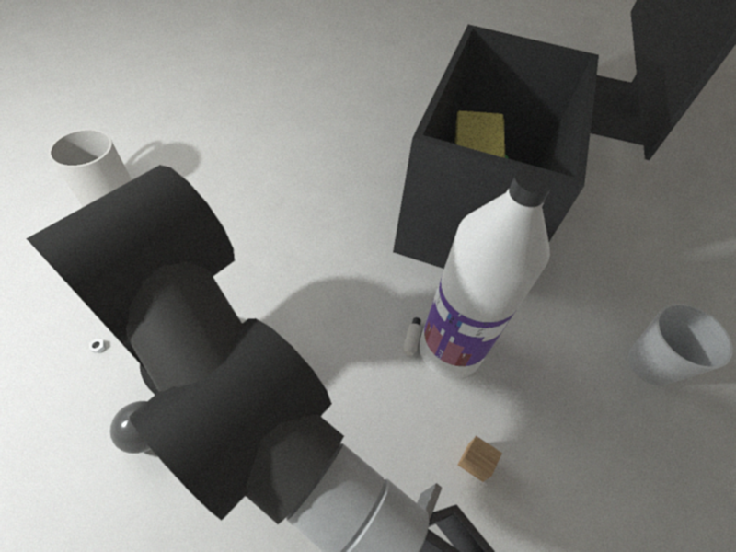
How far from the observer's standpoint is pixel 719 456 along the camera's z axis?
1.788 ft

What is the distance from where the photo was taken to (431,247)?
0.66 m

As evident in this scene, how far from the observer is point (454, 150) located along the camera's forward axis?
510 mm

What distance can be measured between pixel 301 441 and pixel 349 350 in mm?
316

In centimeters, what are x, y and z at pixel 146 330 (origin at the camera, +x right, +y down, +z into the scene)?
(-14.4, 3.6, 28.6)

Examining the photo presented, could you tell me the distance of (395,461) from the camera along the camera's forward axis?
1.706ft

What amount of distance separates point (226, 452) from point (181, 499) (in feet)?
0.95

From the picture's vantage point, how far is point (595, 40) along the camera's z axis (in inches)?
44.36

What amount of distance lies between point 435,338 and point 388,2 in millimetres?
1038

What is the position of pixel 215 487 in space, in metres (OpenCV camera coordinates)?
(-0.090, 0.125, 0.260)

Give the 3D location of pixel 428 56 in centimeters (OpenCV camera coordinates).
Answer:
(14.2, -51.7, 103.7)

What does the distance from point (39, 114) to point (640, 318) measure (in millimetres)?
1110

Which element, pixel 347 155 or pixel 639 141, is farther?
pixel 639 141

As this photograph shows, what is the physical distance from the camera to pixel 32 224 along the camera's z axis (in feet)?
2.26

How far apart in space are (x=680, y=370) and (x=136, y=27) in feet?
4.14

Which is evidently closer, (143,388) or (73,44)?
(143,388)

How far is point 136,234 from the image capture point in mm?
287

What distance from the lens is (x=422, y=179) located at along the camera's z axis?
0.56m

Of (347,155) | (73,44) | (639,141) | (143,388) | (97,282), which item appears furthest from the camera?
(73,44)

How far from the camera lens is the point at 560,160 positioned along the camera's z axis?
0.62 m

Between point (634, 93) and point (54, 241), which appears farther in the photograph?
point (634, 93)

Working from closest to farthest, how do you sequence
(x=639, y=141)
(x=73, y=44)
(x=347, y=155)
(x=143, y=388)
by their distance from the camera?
1. (x=143, y=388)
2. (x=347, y=155)
3. (x=639, y=141)
4. (x=73, y=44)

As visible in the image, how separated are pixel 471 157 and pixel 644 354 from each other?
1.129ft
